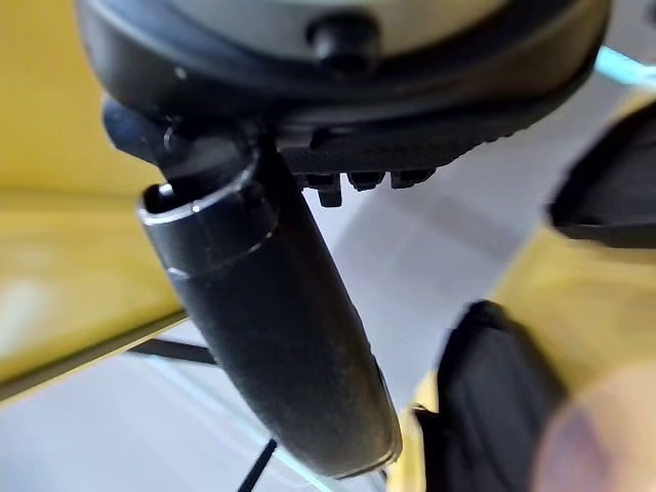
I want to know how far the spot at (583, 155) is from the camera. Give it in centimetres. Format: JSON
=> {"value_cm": 30.5}
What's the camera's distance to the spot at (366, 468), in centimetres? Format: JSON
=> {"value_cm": 7.1}
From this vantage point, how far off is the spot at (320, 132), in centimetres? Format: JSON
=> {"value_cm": 5.7}
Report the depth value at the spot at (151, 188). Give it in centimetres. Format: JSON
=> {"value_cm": 5.6}
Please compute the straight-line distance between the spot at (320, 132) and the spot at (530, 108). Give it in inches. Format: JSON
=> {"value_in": 1.5}
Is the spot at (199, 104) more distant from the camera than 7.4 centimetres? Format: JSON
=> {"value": false}
